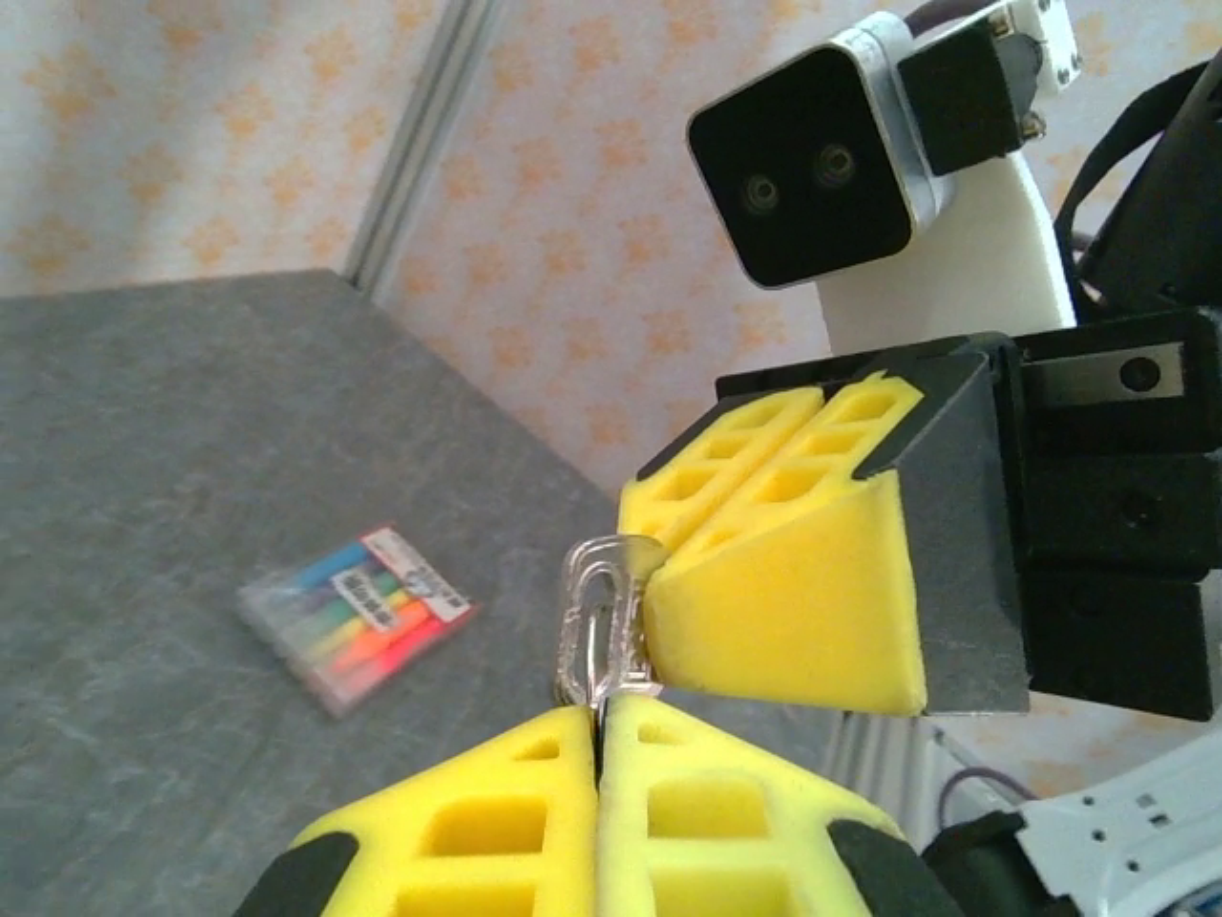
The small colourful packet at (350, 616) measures 9 centimetres across.
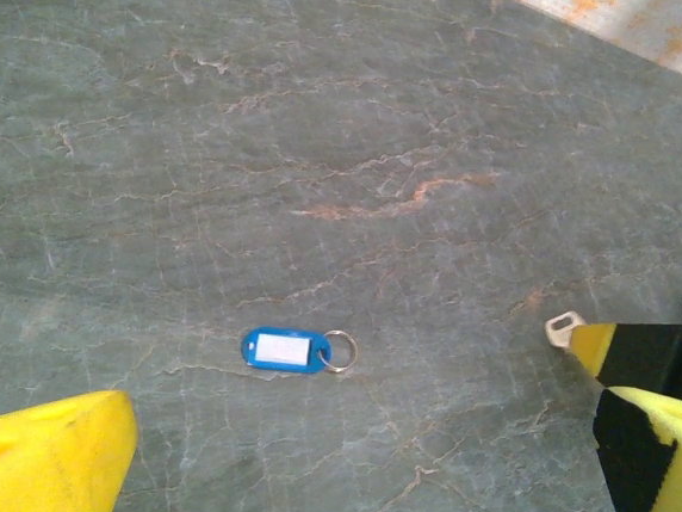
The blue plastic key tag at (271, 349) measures 2 centimetres across.
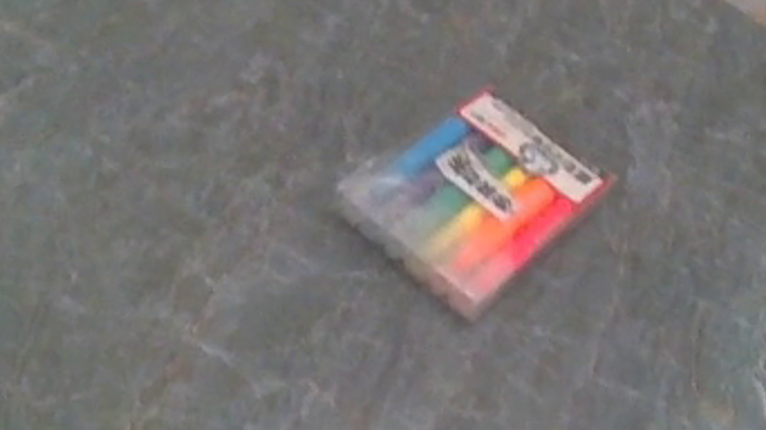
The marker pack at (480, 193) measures 9 centimetres across.
